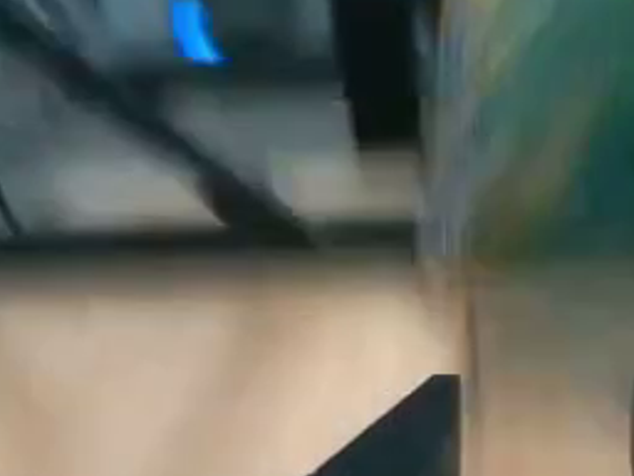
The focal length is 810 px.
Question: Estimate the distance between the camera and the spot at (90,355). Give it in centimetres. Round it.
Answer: Roughly 44 centimetres.

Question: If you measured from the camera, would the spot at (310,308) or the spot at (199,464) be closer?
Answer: The spot at (199,464).

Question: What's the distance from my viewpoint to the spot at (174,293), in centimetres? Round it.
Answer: Roughly 49 centimetres.

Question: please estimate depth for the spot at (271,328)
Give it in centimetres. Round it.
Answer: Roughly 44 centimetres.

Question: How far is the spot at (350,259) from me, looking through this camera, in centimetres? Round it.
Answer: Roughly 50 centimetres.

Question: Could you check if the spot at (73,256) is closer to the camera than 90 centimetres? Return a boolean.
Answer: True

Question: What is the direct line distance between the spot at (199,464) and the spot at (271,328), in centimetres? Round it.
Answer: Roughly 11 centimetres.

